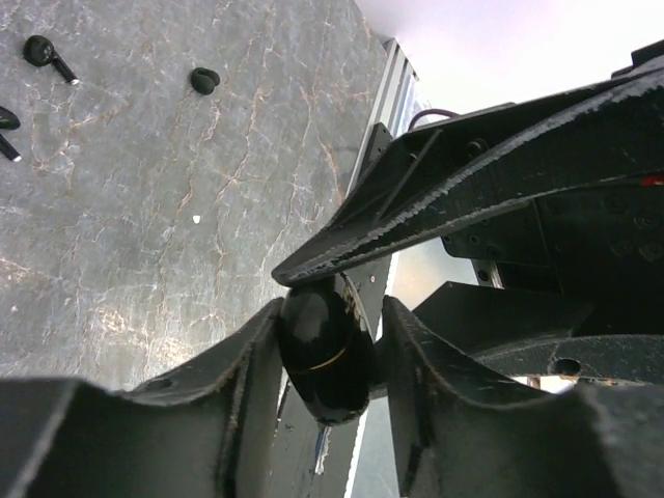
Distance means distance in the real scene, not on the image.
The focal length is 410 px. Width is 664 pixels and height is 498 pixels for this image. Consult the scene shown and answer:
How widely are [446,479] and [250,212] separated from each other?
13.15 inches

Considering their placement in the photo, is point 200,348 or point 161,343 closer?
point 161,343

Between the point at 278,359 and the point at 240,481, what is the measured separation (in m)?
0.048

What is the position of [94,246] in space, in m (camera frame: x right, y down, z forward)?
(-0.160, -0.003, 0.265)

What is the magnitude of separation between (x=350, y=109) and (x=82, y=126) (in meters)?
0.346

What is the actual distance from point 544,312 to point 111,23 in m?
0.344

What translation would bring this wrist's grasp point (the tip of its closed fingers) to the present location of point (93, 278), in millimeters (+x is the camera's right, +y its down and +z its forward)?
(-156, 0, 112)

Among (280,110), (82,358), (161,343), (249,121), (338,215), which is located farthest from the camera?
(280,110)

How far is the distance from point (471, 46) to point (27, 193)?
67.1 cm

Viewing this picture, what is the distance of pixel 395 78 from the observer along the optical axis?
0.670 meters

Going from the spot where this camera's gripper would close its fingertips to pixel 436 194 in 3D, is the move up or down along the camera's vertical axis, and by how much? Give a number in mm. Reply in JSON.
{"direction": "up", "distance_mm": 35}

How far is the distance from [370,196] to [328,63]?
0.429 metres

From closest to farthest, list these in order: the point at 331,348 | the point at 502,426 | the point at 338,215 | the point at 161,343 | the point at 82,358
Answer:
the point at 502,426 → the point at 331,348 → the point at 338,215 → the point at 82,358 → the point at 161,343

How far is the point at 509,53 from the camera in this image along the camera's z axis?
2.194ft

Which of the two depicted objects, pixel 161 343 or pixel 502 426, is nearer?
pixel 502 426

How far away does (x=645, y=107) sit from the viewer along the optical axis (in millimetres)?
91

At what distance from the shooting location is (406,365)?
90 millimetres

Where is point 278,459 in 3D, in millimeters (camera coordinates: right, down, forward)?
(-52, 182, 352)

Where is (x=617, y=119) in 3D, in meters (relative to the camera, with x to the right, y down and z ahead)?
(0.066, -0.031, 0.095)

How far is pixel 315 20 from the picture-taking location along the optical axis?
51.3cm

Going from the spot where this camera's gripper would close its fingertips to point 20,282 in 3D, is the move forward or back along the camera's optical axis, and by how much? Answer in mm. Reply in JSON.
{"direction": "forward", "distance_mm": 81}

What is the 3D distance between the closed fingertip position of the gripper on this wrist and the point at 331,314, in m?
0.026

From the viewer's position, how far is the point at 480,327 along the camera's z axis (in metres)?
0.147

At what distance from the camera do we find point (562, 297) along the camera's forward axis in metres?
0.146

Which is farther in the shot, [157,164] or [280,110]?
[280,110]

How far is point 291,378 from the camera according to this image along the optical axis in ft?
0.396

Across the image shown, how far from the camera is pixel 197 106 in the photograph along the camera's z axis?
0.348 m
